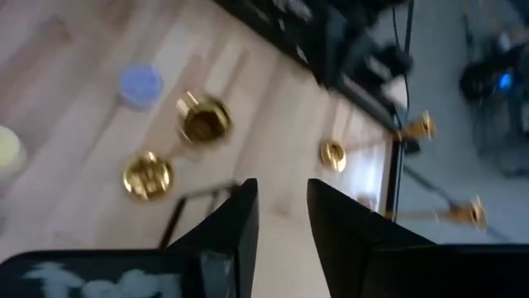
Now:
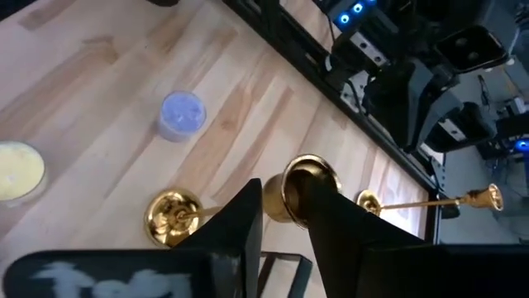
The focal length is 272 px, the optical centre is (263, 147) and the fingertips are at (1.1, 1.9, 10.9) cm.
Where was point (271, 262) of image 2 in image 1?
[216, 193]
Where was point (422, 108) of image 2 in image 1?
[341, 49]
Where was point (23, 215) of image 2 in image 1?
[12, 185]
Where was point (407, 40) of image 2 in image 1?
out of view
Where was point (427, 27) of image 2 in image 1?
out of view
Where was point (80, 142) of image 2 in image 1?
[51, 119]
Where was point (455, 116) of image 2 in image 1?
[381, 55]
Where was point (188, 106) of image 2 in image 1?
[146, 78]
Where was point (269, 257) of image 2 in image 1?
[216, 190]
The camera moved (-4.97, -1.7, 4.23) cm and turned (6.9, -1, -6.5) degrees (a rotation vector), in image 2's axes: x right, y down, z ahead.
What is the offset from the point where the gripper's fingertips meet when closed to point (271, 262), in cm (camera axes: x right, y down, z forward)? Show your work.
Match in image 1: (216, 193)
Lens distortion: small
Corrected for the turn = (216, 193) rotated by (-6.9, 1, 6.5) degrees = (213, 222)
Shift in x = 213 - 271 = -58 px
Pixels from centre = 213 - 263 = -50 px
Depth = (focal length * move right - pixels from centre * move ahead) / shift = (272 * (-4.97) - (-50) * 4.23) / (-58) = (-1351.84 - (-211.5)) / (-58) = -1140.34 / (-58) = 19.7 cm
Right of the camera = (x - centre x) * depth / focal length = (271 - 263) * 19.7 / 272 = 0.6 cm
Down from the camera = (y - centre y) * depth / focal length = (262 - 147) * 19.7 / 272 = 8.3 cm
From the fingertips = (right, down, depth) - fingertips = (0.6, 8.3, 19.7) - (1.1, 1.9, 10.9) = (-0.5, 6.4, 8.8) cm
If I closed now, would that point be between the fingertips? no
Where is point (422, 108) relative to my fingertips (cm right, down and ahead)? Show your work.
Match in image 1: (341, 49)
Lens distortion: small
Corrected for the turn = (341, 49) rotated by (-6.9, 1, 6.5) degrees = (352, 93)
Shift in x = 352 - 422 = -70 px
Pixels from centre = 352 - 263 = 89 px
Depth = (focal length * move right - pixels from centre * move ahead) / shift = (272 * (-4.97) - 89 * 4.23) / (-70) = (-1351.84 - 376.47) / (-70) = -1728.31 / (-70) = 24.7 cm
Right of the camera ~ 14.7 cm
Down from the camera ~ -3.5 cm
From the fingertips = (right, down, depth) - fingertips = (14.7, -3.5, 24.7) - (1.1, 1.9, 10.9) = (13.6, -5.4, 13.8) cm
If I closed now, would that point be between the fingertips? no
